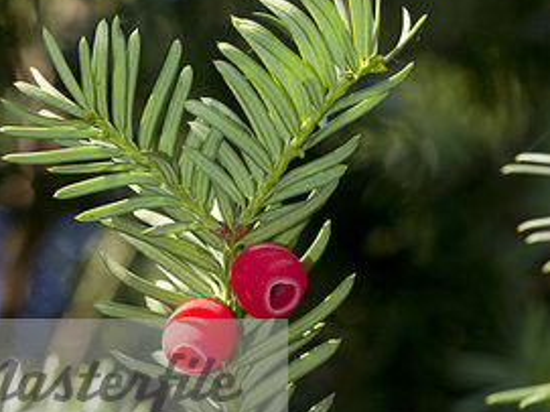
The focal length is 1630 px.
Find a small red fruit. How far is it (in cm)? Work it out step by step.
Position in the image: (268, 281)
Endpoints: (242, 250), (293, 309)
Apparent span = √((293 − 242)² + (309 − 250)²) = 78 px
True span ≈ 1.1 cm
Distance from the camera = focal length × true span / apparent span = 1630 × 1.1 / 78 = 23.0 cm
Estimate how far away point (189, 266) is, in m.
0.235
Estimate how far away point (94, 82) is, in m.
0.217
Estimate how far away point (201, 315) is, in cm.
22.1
